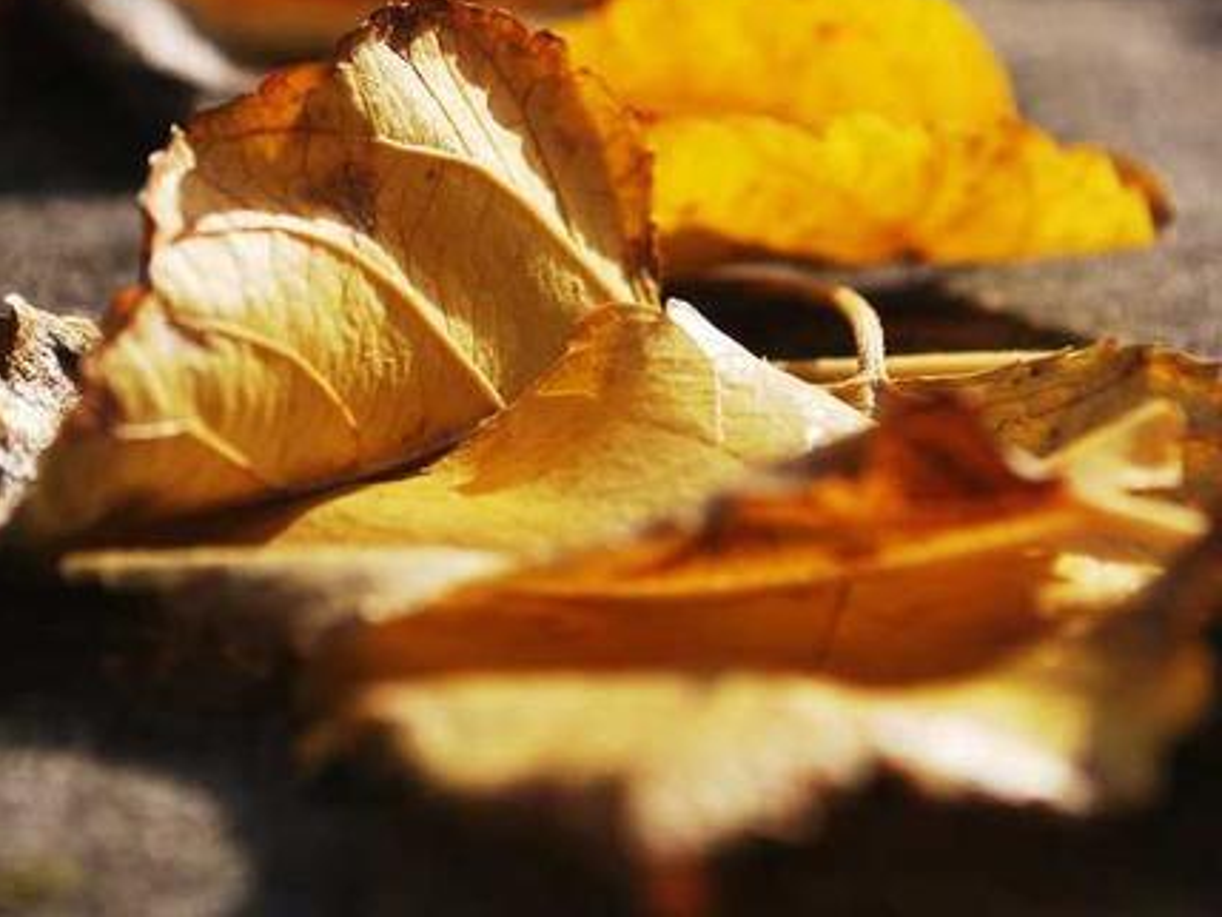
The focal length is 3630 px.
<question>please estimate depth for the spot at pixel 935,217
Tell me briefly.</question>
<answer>Roughly 25.7 cm.</answer>
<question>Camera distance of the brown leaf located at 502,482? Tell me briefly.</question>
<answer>Its depth is about 21.8 cm.</answer>
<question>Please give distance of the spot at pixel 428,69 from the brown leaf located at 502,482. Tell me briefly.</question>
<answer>It comes to 2.9 cm.</answer>
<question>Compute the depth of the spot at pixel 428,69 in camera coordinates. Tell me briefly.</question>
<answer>I'd estimate 23.2 cm.</answer>
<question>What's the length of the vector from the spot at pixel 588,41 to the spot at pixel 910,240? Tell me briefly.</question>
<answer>Somewhere around 2.8 cm.</answer>
